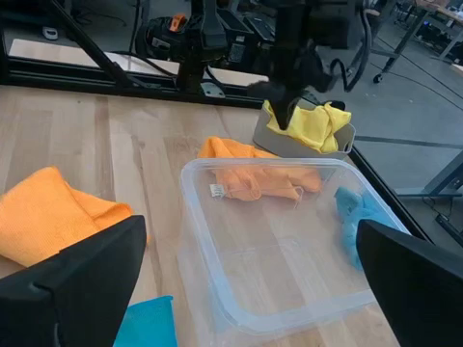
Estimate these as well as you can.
The gripper lines up with the orange towel @ [46, 216] by moving to the left.
For the orange towel @ [46, 216] to get to the blue towel @ [148, 326], it must be dragged across the image to the right.
Sliding the orange towel @ [46, 216] over to the blue towel @ [148, 326] would move it in the image in this vertical direction: down.
